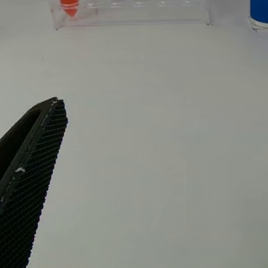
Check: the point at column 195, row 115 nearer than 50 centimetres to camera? Yep.
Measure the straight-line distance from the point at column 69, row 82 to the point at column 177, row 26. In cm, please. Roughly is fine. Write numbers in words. Twenty centimetres.
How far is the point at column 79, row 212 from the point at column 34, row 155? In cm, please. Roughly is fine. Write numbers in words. Eighteen centimetres.
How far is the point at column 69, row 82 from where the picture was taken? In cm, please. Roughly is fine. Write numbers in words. Forty-one centimetres.
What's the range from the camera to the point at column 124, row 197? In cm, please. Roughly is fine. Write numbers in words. Twenty-eight centimetres.
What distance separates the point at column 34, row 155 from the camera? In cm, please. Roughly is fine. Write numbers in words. Ten centimetres.
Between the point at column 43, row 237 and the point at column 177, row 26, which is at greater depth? The point at column 177, row 26.
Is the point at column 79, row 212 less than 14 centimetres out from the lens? Nope.
